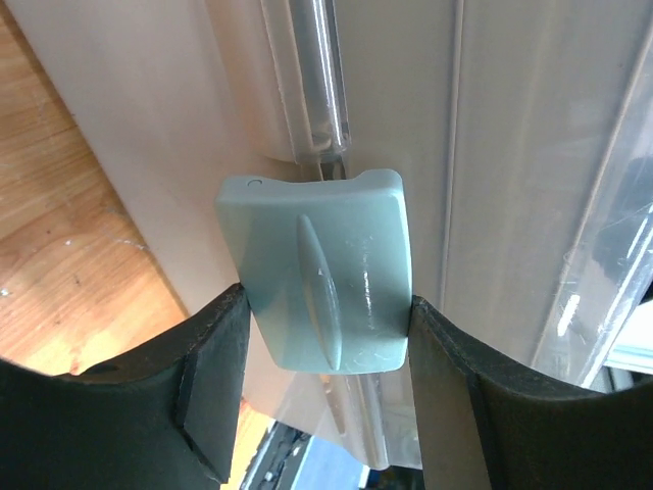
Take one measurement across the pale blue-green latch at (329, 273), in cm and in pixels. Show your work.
Physical size ≈ 5.3 cm
Endpoints: (240, 278), (410, 269)
Size in pixels = √((410 - 240)² + (278 - 269)²) = 170 px
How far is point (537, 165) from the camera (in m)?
0.107
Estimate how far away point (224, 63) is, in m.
0.108
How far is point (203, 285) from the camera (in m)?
0.200
